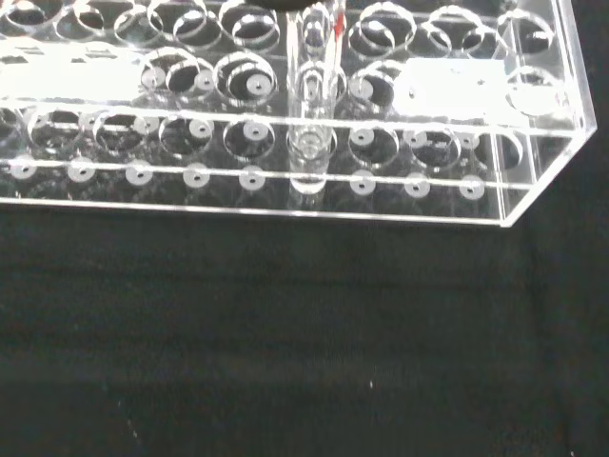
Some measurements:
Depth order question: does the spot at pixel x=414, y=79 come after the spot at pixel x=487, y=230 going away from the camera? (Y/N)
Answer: N.
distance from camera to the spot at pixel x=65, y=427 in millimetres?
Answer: 208 millimetres.
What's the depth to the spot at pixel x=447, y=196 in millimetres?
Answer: 254 millimetres.
